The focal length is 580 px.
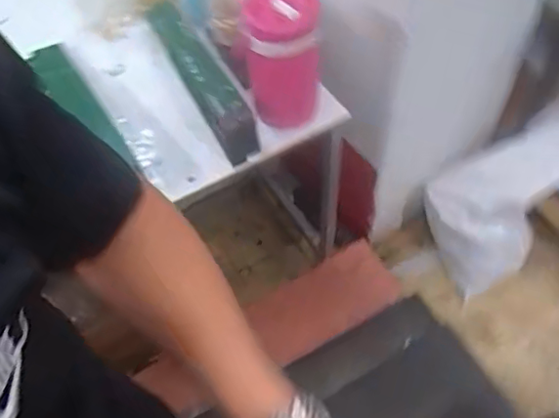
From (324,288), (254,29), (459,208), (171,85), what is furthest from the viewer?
(324,288)

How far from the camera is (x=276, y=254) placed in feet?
6.211

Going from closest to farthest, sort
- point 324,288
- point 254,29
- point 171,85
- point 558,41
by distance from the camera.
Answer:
point 254,29 → point 171,85 → point 558,41 → point 324,288

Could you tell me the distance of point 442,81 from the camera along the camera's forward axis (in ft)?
4.953

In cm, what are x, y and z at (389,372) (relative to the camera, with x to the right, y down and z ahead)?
(30.1, 44.7, 159.8)

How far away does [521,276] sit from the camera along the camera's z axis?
1770 millimetres

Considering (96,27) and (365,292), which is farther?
(365,292)

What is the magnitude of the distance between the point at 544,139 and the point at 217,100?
2.965ft

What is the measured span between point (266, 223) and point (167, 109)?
73.5 cm

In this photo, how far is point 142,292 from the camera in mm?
448

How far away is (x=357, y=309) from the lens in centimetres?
169.8

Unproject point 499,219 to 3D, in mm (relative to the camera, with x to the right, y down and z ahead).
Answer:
(596, 28, 1561)

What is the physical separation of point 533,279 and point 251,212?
89.6 cm

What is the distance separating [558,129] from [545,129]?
0.031 metres

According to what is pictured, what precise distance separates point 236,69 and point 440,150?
0.703m

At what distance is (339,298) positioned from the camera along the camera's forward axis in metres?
1.741

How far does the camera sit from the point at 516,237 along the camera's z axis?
1547mm

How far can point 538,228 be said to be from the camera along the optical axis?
1.662 m

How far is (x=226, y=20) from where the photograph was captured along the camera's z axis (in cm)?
120.7

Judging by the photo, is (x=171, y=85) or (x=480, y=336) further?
(x=480, y=336)

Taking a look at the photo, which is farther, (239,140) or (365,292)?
(365,292)

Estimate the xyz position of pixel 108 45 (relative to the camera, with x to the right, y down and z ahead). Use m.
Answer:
(-0.397, -0.382, 1.360)

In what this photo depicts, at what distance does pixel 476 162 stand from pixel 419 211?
1.000 feet
